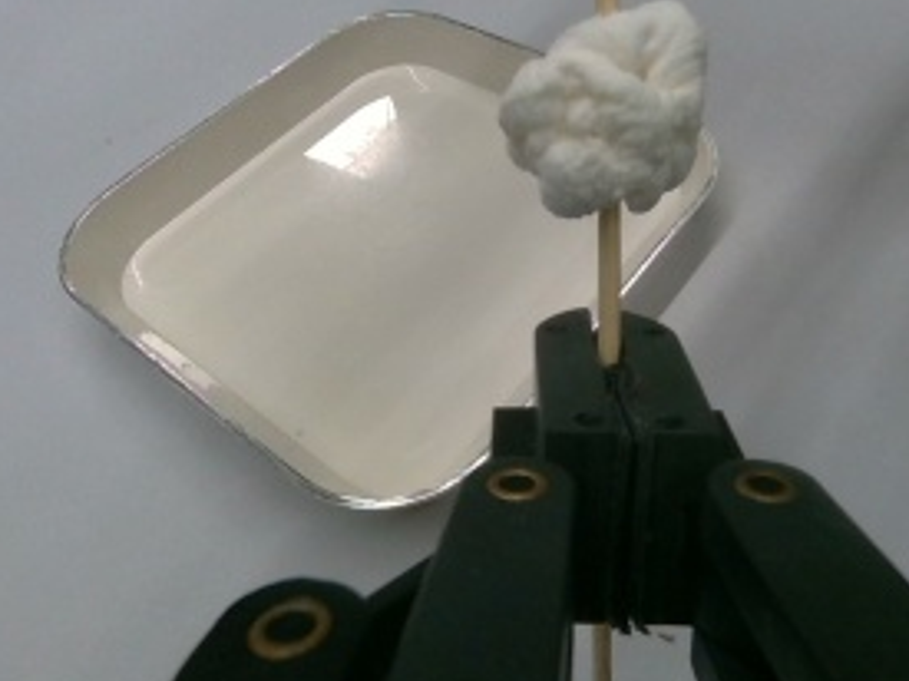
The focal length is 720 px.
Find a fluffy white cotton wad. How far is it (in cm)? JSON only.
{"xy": [599, 100], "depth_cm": 8.5}
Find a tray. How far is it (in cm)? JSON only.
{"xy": [328, 259], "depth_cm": 21.1}
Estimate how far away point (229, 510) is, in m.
0.17
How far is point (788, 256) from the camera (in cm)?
19.9
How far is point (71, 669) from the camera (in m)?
0.15
